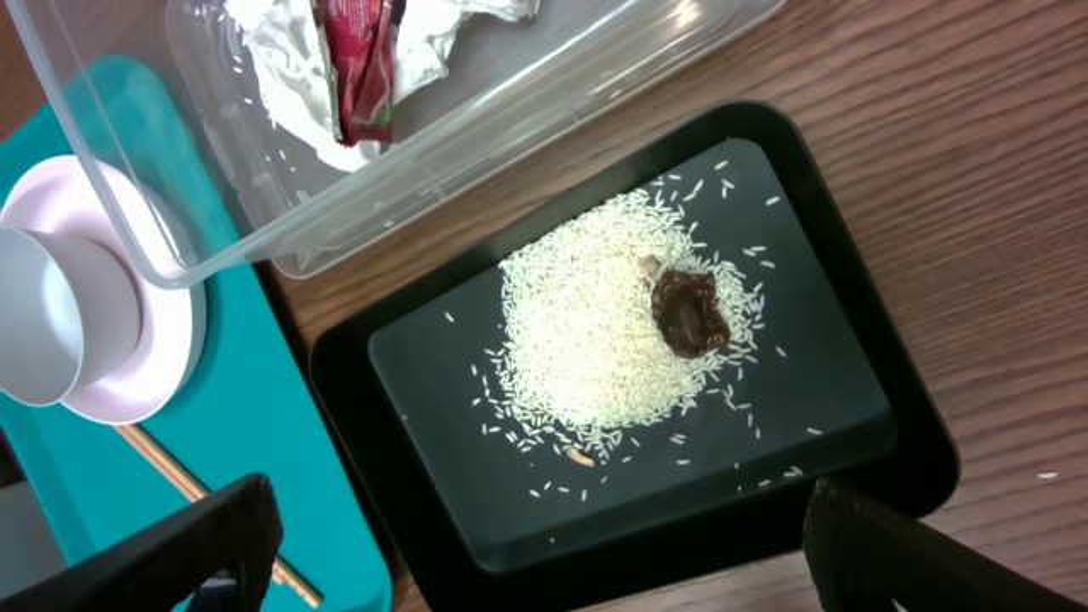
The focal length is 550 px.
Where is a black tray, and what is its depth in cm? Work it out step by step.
Position in the image: (667, 526)
Edge pixels: (385, 524), (873, 286)
Apparent size = √((873 - 385)² + (524 - 286)²) = 543 px
Actual size ≈ 27.8 cm
Depth = focal length · actual size / apparent size = 550 · 27.8 / 543 = 28.2 cm
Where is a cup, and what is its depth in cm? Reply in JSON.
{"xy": [96, 311], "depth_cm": 35.2}
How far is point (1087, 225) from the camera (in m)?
0.221
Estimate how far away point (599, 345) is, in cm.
28.9
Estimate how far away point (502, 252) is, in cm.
29.7
